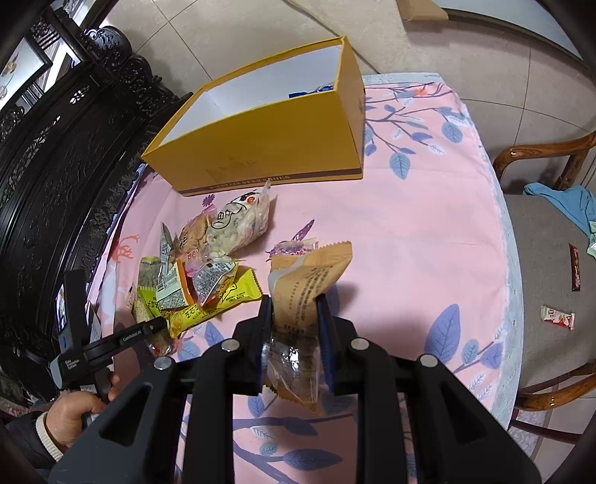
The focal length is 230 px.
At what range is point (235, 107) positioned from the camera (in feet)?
1.415

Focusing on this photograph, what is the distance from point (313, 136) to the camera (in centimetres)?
21.4

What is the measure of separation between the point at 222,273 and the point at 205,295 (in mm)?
29

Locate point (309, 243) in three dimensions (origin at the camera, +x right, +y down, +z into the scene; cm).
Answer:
(1.5, -0.1, 24.8)

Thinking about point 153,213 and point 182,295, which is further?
point 153,213

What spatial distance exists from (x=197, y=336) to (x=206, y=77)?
0.593 metres

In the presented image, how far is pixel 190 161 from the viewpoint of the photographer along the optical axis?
28.8 cm

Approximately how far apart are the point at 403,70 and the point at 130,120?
703 millimetres

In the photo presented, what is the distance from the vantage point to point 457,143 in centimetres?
22.6

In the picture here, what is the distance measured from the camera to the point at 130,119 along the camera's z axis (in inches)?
17.41

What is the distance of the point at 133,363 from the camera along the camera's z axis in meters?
0.263

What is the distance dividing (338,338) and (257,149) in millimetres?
228

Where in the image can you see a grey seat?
[551, 261]

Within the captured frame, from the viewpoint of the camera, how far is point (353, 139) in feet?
0.683

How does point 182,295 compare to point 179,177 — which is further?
point 179,177

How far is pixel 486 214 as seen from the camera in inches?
6.96

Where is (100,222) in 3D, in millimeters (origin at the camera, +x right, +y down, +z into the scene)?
(-449, -50, 383)

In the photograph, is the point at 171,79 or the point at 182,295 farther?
the point at 171,79
